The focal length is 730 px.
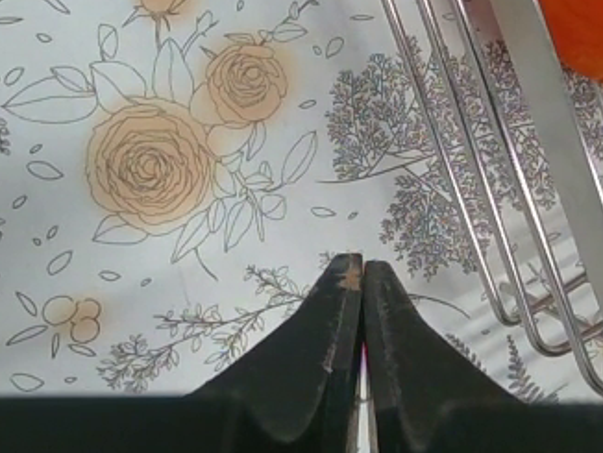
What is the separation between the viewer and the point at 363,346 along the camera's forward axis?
0.104 metres

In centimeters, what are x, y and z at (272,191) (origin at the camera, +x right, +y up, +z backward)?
(-0.9, 1.2, -24.5)

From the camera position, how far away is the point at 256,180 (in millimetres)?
243

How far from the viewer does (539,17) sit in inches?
5.56

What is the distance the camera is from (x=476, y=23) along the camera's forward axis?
0.265 m

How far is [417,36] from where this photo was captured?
0.259 metres

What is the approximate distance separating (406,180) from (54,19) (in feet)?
0.417

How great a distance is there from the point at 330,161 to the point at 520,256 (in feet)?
0.292

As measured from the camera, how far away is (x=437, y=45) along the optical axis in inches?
8.74

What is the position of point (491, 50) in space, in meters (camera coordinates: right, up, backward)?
(0.072, 0.067, -0.268)

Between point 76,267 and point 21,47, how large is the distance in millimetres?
67

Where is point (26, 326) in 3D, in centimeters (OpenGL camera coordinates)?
(-8.1, -2.9, -22.4)

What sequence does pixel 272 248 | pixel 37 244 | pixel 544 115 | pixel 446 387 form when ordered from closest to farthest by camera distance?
pixel 446 387, pixel 544 115, pixel 37 244, pixel 272 248

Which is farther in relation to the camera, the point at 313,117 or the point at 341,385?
the point at 313,117

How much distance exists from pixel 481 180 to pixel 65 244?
5.03 inches

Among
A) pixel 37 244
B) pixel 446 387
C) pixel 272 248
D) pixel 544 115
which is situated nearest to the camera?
pixel 446 387

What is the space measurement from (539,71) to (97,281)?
0.147m

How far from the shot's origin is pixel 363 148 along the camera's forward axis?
255mm

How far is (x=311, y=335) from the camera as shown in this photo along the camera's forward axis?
10.0 cm

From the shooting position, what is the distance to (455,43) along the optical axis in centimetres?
26.4

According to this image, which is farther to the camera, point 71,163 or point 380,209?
point 380,209

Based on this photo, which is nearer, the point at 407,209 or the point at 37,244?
the point at 37,244

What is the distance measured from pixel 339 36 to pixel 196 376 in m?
0.123
